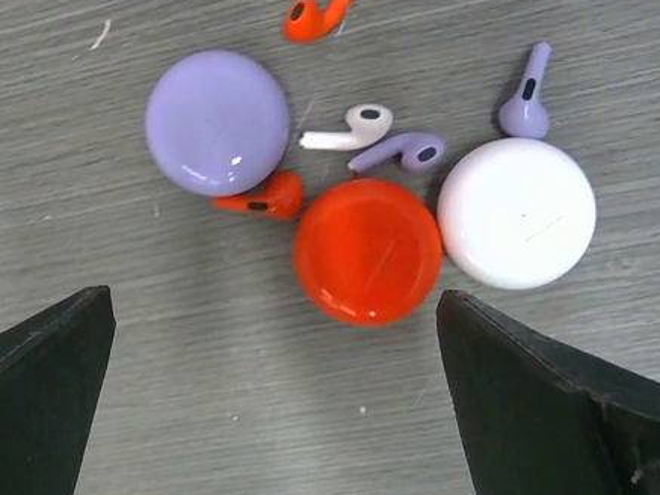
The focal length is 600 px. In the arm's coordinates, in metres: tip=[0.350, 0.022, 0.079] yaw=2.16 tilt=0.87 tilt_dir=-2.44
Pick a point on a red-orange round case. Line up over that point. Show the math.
Red-orange round case: at (367, 251)
Spot straight below the gripper: (295, 282)
Gap right in the picture: about 0.024 m
Gap up in the picture: about 0.011 m
Picture right, in the arm's axes = (cos(yaw), sin(yaw)) = (cos(2.16), sin(2.16)) = (-0.556, 0.831)
Picture up, in the arm's axes = (-sin(yaw), cos(yaw)) = (-0.831, -0.556)
Move = gap right * picture right + gap up * picture up = 0.024 * (-0.556, 0.831) + 0.011 * (-0.831, -0.556) = (-0.022, 0.014) m
Goal = tip + move = (0.350, 0.022) + (-0.022, 0.014) = (0.328, 0.036) m
Distance to move = sqrt((-0.022)^2 + 0.014^2) = 0.026 m
Lined up already (within 0.02 m)? 0.026 >= 0.02, so no
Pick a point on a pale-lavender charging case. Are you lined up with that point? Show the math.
Pale-lavender charging case: at (216, 121)
Spot straight below the gripper: (295, 282)
Gap right in the picture: about -0.024 m
Gap up in the picture: about 0.054 m
Picture right, in the arm's axes = (cos(yaw), sin(yaw)) = (cos(2.16), sin(2.16)) = (-0.556, 0.831)
Picture up, in the arm's axes = (-sin(yaw), cos(yaw)) = (-0.831, -0.556)
Move = gap right * picture right + gap up * picture up = -0.024 * (-0.556, 0.831) + 0.054 * (-0.831, -0.556) = (-0.032, -0.050) m
Goal = tip + move = (0.350, 0.022) + (-0.032, -0.050) = (0.318, -0.028) m
Distance to move = sqrt((-0.032)^2 + (-0.050)^2) = 0.059 m
Lined up (within 0.02 m)? 0.059 >= 0.02, so no
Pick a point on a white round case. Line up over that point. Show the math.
White round case: at (517, 213)
Spot straight below the gripper: (295, 282)
Gap right in the picture: about 0.072 m
Gap up in the picture: about 0.023 m
Picture right, in the arm's axes = (cos(yaw), sin(yaw)) = (cos(2.16), sin(2.16)) = (-0.556, 0.831)
Picture up, in the arm's axes = (-sin(yaw), cos(yaw)) = (-0.831, -0.556)
Move = gap right * picture right + gap up * picture up = 0.072 * (-0.556, 0.831) + 0.023 * (-0.831, -0.556) = (-0.059, 0.047) m
Goal = tip + move = (0.350, 0.022) + (-0.059, 0.047) = (0.291, 0.069) m
Distance to move = sqrt((-0.059)^2 + 0.047^2) = 0.075 m
Lined up already (within 0.02 m)? 0.075 >= 0.02, so no
